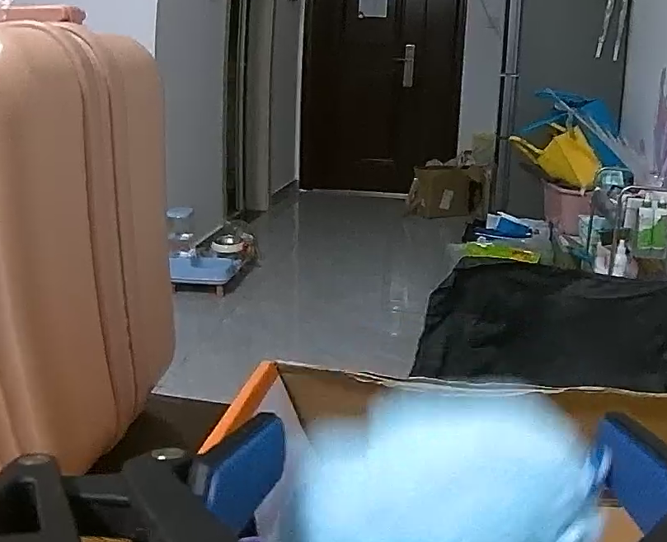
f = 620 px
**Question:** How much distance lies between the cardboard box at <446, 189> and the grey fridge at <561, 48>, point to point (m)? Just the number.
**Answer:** 1.55

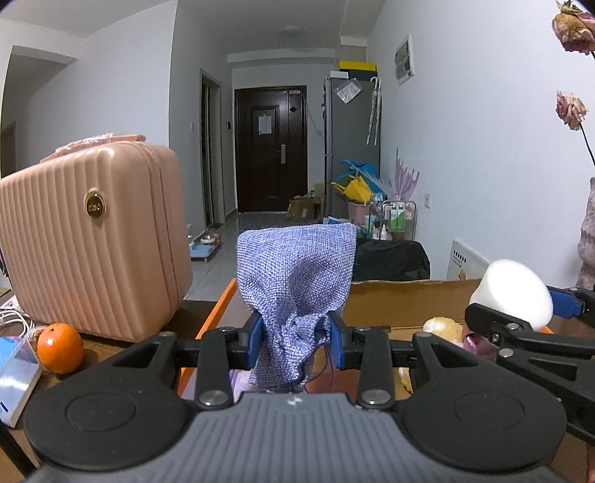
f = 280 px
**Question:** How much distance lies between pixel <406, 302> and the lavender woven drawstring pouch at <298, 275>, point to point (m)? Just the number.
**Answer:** 0.21

